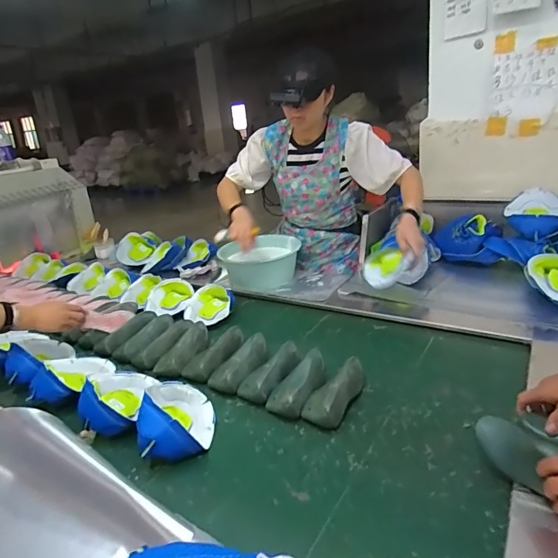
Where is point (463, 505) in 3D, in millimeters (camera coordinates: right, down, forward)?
(281, 347, 667)

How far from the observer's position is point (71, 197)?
7.051ft

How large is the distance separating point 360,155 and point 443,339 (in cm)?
67.5

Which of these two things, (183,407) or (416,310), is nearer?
(183,407)

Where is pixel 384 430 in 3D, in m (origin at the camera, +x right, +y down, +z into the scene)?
(0.204, 0.295, 0.836)

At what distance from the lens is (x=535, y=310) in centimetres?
118.2

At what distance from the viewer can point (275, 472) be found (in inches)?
29.68

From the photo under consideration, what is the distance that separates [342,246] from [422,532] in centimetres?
116.1

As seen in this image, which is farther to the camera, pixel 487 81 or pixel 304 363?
pixel 487 81

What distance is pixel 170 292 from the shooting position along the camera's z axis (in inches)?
57.80

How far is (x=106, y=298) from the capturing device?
57.08 inches

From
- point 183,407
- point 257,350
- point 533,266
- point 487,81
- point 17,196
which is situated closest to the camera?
point 183,407

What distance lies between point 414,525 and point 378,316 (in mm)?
700

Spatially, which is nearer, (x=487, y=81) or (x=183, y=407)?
(x=183, y=407)

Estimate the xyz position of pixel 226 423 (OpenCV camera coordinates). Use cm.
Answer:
(-11.3, 30.4, 88.7)

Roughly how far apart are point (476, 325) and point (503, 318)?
7.4 cm

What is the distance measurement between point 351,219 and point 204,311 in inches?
27.78

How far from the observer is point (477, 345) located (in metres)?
1.097

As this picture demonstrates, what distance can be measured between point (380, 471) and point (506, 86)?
4.729 feet

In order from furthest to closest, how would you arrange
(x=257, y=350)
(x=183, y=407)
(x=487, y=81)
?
(x=487, y=81) → (x=257, y=350) → (x=183, y=407)

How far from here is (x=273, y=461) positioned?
77.7cm

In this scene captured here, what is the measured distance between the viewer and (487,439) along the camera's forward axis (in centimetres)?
71.9

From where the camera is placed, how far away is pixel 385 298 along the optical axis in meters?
1.366
